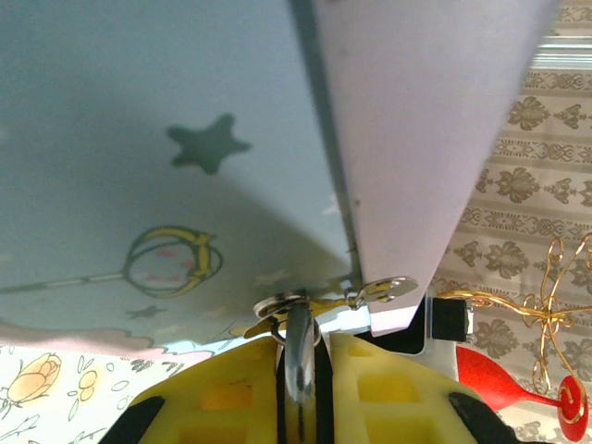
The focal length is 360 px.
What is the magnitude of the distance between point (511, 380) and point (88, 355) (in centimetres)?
49.7

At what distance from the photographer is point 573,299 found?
605 mm

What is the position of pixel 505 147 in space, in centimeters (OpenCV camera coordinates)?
(39.1, -14.2, 67.7)

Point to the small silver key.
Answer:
(388, 289)

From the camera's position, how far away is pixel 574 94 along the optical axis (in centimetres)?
65.8

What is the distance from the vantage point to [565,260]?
61.9 cm

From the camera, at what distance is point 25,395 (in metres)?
0.129

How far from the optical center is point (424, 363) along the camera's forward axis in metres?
0.182

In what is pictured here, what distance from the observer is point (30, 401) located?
132 mm

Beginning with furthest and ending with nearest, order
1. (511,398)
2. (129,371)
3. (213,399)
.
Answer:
(511,398) → (129,371) → (213,399)

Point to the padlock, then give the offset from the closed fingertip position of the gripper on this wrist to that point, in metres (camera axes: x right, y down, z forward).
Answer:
(298,371), offset (-0.002, -0.010, -0.035)

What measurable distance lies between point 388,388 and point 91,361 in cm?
14.0

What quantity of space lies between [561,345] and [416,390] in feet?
2.312

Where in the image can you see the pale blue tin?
(140, 111)

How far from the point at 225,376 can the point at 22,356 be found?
100mm

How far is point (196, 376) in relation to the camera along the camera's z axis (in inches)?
2.82

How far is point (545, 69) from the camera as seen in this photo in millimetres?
681

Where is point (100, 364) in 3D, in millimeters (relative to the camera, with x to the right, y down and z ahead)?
(-90, 64, 161)

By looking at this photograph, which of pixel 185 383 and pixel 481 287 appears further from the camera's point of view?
pixel 481 287

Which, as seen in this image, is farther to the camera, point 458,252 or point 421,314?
point 458,252
